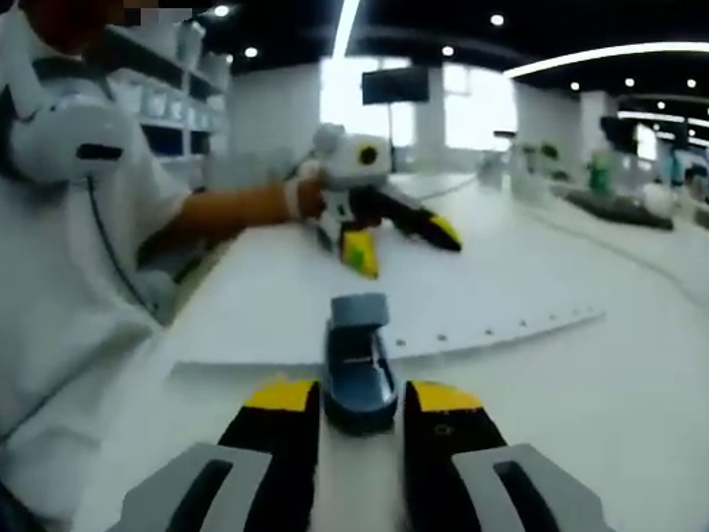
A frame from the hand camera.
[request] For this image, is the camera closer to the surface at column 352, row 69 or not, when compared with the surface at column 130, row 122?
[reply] no
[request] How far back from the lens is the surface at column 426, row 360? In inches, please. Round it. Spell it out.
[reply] six inches
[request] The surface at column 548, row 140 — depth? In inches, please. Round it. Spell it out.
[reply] one hundred sixty inches
